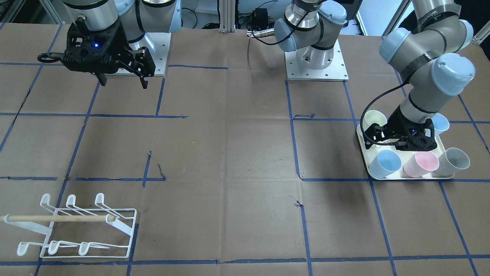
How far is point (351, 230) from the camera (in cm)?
79.4
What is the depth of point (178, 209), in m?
0.80
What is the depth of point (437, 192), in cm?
86.5
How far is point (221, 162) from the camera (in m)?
0.88
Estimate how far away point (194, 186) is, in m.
0.84
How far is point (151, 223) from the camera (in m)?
0.78
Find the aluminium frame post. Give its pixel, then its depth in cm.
(227, 7), 109.0 cm
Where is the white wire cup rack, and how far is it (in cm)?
(95, 240), 74.5 cm
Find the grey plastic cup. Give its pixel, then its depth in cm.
(454, 160), 87.9 cm
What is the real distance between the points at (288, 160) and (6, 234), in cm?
84.6
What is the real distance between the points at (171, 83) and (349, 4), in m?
1.70
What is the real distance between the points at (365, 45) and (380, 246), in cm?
87.1
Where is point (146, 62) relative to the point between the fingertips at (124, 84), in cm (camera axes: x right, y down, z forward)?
7.7, -2.8, -7.4
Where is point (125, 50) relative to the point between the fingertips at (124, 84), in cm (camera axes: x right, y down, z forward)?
4.6, -4.4, -9.9
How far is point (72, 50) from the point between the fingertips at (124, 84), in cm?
17.8
